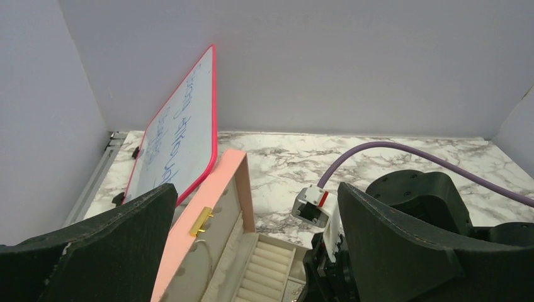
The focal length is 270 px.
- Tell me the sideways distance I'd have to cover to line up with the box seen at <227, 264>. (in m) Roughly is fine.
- left 0.05 metres
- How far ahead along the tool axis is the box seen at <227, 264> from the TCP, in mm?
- about 41 millimetres
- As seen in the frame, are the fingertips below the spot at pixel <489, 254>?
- no
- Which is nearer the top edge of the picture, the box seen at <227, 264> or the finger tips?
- the finger tips
